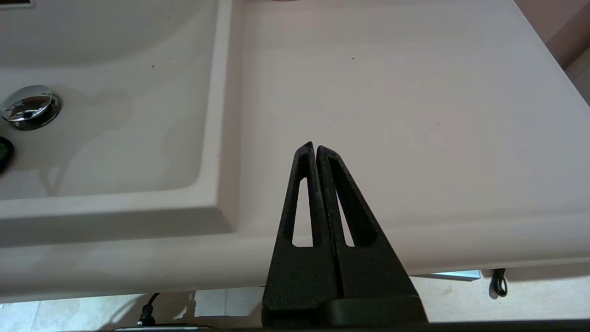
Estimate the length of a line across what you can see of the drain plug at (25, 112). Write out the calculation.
True span: about 6.3 cm
Endpoints: (12, 125), (49, 89)
Apparent span = sqrt((49 - 12)^2 + (125 - 89)^2) = 52 px
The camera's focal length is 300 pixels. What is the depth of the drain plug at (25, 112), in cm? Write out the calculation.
Distance = focal length * true span / apparent span = 300 * 6.3 / 52 = 36.3 cm
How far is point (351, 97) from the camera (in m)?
0.317
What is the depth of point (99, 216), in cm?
20.7
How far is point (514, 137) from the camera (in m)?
0.286
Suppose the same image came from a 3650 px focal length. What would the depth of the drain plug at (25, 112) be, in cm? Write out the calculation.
Distance = focal length * true span / apparent span = 3650 * 6.3 / 52 = 442.2 cm
